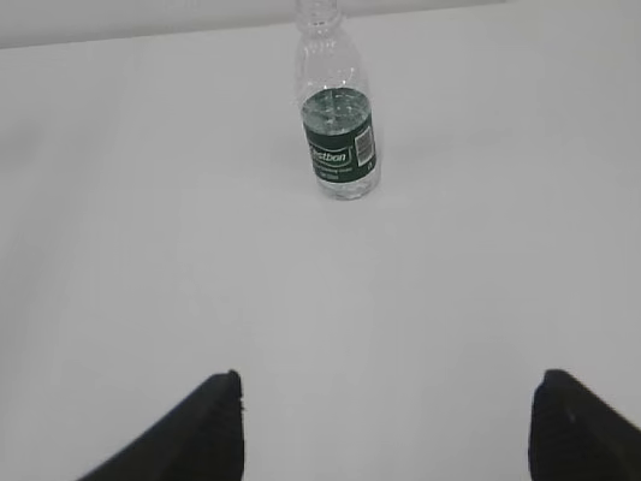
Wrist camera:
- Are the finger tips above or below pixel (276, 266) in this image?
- Below
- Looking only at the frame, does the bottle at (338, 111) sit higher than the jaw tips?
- Yes
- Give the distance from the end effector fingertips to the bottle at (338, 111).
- Approx. 14.4 in
